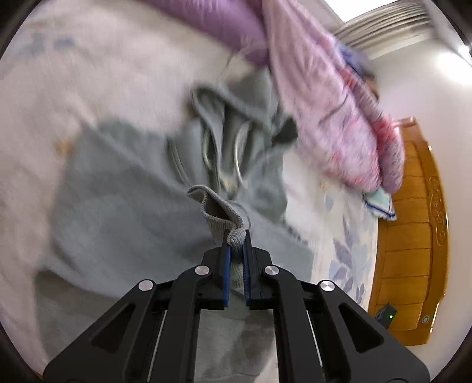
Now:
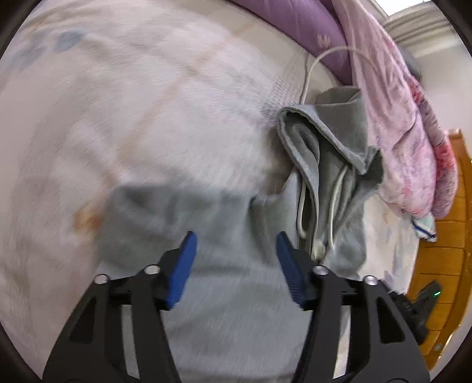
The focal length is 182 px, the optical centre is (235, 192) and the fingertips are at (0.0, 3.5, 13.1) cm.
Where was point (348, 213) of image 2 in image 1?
[258, 160]
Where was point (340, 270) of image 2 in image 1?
[260, 209]
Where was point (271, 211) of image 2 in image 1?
[180, 145]
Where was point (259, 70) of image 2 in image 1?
[186, 63]
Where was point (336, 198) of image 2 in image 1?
[239, 144]
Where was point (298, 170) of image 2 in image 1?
[203, 122]
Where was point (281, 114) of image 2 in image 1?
[193, 89]
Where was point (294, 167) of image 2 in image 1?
[201, 121]
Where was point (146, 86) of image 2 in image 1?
[110, 74]
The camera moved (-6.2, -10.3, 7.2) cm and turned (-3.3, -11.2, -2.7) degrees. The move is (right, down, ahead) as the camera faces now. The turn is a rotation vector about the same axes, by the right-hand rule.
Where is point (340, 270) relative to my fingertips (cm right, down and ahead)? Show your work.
In image 1: (260, 209)
Lens distortion: too large to triangulate
Depth by eye ≈ 23.1 cm
Right of the camera ≈ 16.3 cm
Down from the camera ≈ 12.3 cm
Offset = (right, down, depth) - fingertips = (16.3, 12.3, 23.1) - (0.0, 3.5, 13.1) = (16.3, 8.8, 10.0) cm
Between the fingers? no
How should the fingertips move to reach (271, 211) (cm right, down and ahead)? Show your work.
In image 1: (180, 145)
Lens distortion: small
Without the rotation = (180, 145) rotated by (3.3, 11.2, 2.7) degrees = (219, 134)
Disparity in y = 134 - 211 = -77 px
Pixels from centre = 134 - 192 = -58 px
Depth = (focal length × move down - pixels from centre × move ahead) / disparity = (182 × (-10.3) - (-58) × 7.2) / (-77) = (-1874.6 - (-417.6)) / (-77) = -1457 / (-77) = 18.9 cm
Right of the camera = (x - centre x) × depth / focal length = (271 - 235) × 18.9 / 182 = 3.7 cm
Down from the camera = (y - centre y) × depth / focal length = (211 - 192) × 18.9 / 182 = 2.0 cm
Offset = (right, down, depth) - fingertips = (3.7, 2.0, 18.9) - (0.0, 3.5, 13.1) = (3.7, -1.5, 5.8) cm
Between the fingers? no
